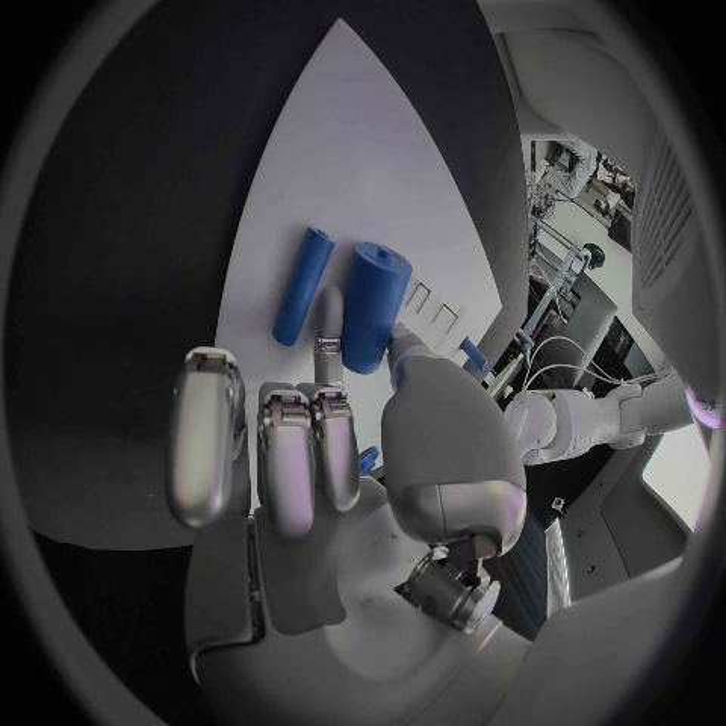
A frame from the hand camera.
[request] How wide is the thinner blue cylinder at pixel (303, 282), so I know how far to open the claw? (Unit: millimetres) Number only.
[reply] 15
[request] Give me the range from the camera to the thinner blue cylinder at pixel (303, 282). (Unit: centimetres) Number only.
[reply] 9.1
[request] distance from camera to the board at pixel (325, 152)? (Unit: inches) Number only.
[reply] 2.8
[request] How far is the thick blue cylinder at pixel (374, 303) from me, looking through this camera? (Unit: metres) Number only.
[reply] 0.102
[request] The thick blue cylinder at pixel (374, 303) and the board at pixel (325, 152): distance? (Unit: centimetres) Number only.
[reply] 6.4
